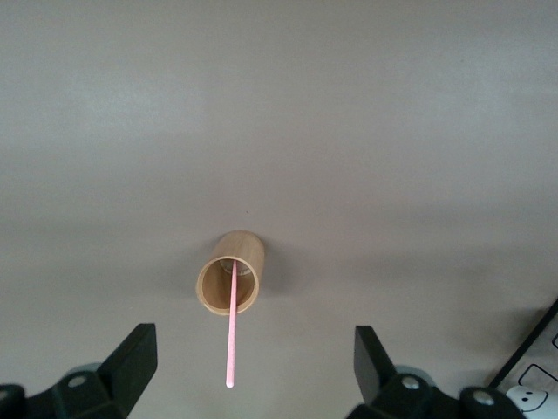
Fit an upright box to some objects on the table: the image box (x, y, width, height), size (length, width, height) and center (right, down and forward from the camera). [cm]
wooden cup: [196, 230, 69, 85], [8.9, 7.8, 12.2], [-6.3, 8.3, 48.9] cm

